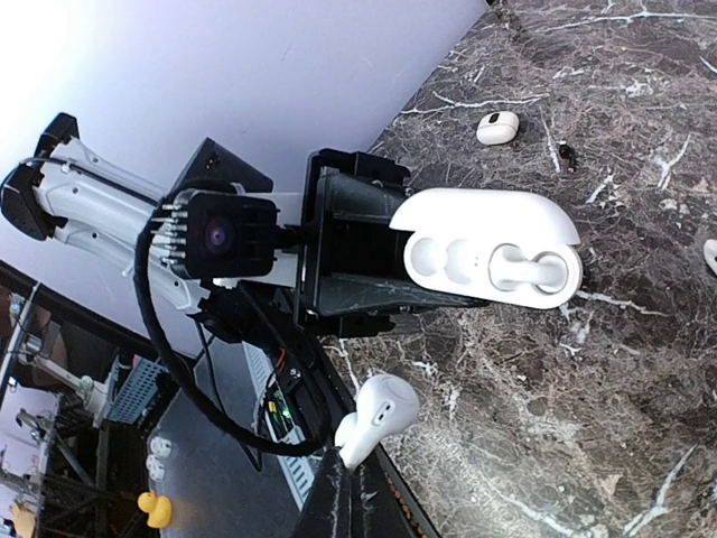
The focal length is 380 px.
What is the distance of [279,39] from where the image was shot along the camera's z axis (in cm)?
55.8

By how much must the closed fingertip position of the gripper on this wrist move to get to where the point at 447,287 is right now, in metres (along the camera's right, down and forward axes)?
(0.035, -0.046, 0.039)

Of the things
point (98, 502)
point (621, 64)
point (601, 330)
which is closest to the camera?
point (601, 330)

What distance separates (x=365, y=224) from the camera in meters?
0.193

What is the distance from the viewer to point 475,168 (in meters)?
0.431

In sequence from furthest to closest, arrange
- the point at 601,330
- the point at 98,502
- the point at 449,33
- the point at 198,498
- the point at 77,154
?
the point at 98,502, the point at 449,33, the point at 198,498, the point at 77,154, the point at 601,330

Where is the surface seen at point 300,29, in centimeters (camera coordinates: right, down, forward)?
(-8.0, -40.7, 56.3)

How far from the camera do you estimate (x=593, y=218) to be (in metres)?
0.291

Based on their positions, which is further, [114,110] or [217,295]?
[114,110]

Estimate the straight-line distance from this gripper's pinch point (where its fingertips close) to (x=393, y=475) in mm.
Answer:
261

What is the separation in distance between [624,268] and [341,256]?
0.232 m

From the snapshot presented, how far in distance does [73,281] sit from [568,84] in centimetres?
83.1

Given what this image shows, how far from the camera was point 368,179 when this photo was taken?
176 millimetres

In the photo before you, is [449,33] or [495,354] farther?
[449,33]

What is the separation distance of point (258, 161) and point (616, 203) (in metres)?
0.544

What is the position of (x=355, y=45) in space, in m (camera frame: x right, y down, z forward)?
(0.014, -0.403, 0.611)

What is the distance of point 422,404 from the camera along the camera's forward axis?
0.333 metres

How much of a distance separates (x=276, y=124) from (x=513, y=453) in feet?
1.933

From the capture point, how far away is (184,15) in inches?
18.91

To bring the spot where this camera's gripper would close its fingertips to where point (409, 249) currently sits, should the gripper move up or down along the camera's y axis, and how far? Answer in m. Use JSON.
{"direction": "up", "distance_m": 0.060}

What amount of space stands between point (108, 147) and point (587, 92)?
0.685m

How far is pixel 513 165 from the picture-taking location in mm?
388

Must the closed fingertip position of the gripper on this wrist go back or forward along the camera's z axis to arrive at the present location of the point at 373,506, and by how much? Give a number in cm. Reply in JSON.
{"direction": "back", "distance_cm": 2.8}

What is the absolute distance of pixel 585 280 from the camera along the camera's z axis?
0.901ft

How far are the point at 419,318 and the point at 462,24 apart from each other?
25.50 inches

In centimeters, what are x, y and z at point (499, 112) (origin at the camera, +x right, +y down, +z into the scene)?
(18.2, -18.9, 41.1)

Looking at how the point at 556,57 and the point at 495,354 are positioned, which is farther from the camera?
the point at 556,57
